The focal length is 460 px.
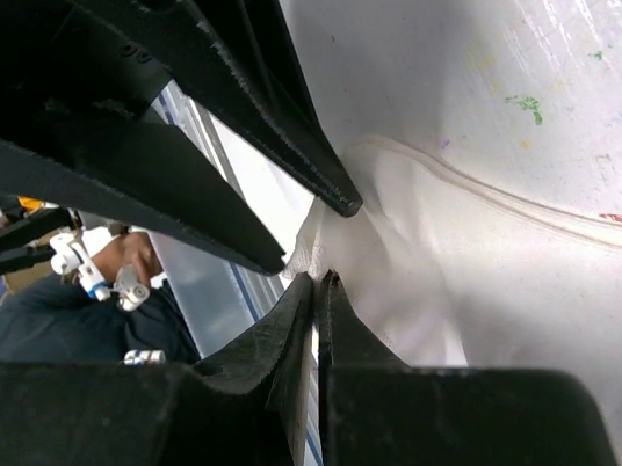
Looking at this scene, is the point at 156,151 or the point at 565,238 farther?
the point at 156,151

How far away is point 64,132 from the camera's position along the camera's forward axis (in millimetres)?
119

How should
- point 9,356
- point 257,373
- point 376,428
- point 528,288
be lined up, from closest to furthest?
point 376,428
point 257,373
point 528,288
point 9,356

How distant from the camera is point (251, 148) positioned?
259mm

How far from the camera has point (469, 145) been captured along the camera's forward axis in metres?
0.12

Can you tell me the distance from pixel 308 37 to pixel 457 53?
7.3 centimetres

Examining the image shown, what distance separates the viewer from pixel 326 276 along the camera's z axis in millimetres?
141

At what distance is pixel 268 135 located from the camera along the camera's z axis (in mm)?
118

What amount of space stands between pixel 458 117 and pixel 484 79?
1.3cm

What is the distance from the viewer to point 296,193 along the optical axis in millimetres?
228

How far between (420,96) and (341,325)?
72 mm

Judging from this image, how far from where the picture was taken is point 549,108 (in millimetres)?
97

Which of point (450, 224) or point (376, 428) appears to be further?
point (450, 224)

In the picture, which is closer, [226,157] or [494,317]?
[494,317]

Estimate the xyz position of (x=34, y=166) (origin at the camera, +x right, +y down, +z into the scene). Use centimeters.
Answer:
(-6.7, -1.6, 11.3)

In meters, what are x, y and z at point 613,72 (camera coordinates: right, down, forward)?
(0.058, -0.031, 0.083)

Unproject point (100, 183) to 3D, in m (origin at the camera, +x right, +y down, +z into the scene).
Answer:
(-0.054, -0.013, 0.120)

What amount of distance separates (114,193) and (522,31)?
0.349 ft

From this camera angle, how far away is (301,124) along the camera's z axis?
0.14 meters

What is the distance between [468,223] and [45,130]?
0.376 ft

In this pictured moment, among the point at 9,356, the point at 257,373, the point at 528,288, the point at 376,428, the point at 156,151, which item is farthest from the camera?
the point at 9,356

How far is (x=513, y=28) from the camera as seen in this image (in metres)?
0.10

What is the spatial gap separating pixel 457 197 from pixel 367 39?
0.187 feet
